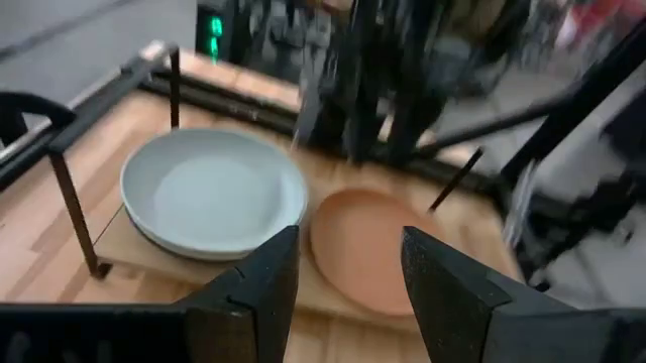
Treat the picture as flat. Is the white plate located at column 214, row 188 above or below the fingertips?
above

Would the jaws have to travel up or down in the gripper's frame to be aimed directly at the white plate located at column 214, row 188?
down

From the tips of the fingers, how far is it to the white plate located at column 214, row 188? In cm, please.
30.6

